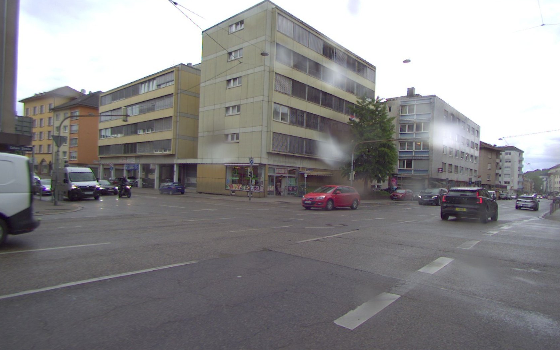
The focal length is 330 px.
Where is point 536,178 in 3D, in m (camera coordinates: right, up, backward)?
(17.64, -0.24, -22.50)

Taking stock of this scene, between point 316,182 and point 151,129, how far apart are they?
2567cm

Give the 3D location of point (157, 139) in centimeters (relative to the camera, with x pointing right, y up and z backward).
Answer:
(-1752, 481, -4702)

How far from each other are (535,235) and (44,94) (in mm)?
95549

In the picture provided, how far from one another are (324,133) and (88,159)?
55.0m

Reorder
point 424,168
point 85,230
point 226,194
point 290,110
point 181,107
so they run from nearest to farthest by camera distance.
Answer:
1. point 85,230
2. point 226,194
3. point 290,110
4. point 181,107
5. point 424,168

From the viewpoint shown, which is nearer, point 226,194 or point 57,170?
point 57,170

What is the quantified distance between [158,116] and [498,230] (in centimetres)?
4466

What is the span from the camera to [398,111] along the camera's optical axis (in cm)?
5335

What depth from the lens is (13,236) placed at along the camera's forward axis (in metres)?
6.92

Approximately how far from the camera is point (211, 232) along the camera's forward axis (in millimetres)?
8521

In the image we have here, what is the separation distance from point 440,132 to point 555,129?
110 feet

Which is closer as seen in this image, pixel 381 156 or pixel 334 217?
pixel 334 217

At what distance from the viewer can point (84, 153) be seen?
69813 mm

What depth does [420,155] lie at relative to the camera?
51.2 meters

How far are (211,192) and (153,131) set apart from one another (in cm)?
1585

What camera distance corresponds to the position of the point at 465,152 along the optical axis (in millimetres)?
67763

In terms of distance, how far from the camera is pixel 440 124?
177 feet

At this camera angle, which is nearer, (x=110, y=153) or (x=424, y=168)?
(x=424, y=168)

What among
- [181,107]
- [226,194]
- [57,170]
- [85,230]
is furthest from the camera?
[181,107]

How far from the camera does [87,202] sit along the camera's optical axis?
20.1m

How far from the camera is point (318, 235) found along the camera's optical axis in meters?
8.64

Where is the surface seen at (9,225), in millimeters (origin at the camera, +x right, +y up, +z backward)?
(-5023, -910, -6116)
